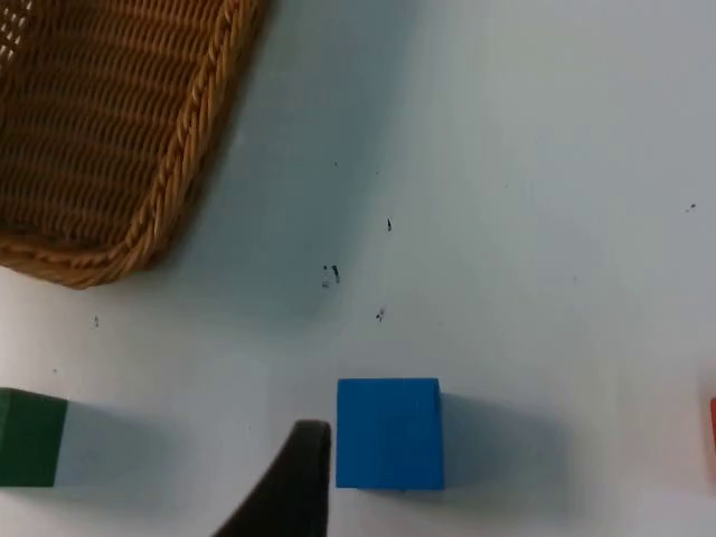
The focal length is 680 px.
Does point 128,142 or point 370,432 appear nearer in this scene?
point 370,432

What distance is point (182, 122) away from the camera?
38.7 centimetres

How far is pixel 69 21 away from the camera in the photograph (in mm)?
481

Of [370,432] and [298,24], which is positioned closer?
[370,432]

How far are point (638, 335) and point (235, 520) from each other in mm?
321

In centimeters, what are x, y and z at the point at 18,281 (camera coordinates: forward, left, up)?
(43.2, 21.2, 0.4)

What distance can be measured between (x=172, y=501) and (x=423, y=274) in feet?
0.611

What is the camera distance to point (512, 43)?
0.423m

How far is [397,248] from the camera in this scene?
39.6 centimetres

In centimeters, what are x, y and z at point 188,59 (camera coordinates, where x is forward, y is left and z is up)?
(45.1, 11.0, 15.0)

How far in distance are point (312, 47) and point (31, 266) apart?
0.220m

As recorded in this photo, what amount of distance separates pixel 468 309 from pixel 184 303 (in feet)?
0.551

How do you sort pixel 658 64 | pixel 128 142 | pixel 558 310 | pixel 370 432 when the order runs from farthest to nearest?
pixel 128 142
pixel 658 64
pixel 558 310
pixel 370 432

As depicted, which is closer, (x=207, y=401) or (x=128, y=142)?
(x=207, y=401)

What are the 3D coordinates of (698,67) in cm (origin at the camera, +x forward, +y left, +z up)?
(39.8, -19.8, 12.8)

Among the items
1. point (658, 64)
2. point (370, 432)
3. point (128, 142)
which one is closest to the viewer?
point (370, 432)

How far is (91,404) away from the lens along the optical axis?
0.399 meters

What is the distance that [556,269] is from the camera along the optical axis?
37.6cm

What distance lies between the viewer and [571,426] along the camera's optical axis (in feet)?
1.151

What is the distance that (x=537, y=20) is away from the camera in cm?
42.5

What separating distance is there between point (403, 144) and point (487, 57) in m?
0.076

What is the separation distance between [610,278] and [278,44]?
25.8 cm

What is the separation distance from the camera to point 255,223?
0.416m
